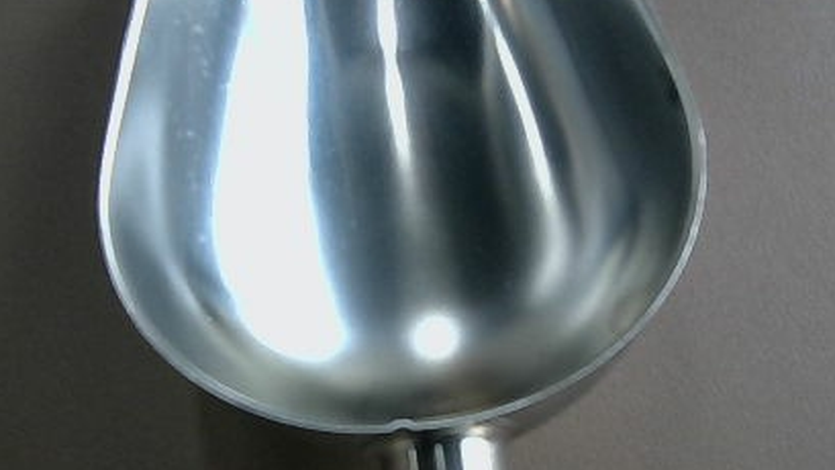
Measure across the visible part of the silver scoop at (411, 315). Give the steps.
True span ≈ 7.9 cm
Opposite edges: (107, 256), (614, 355)
Span in pixels = √((614 − 107)² + (355 − 256)²) = 517 px
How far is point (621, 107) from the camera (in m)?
0.156
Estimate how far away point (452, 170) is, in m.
0.170
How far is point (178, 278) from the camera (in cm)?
15.1
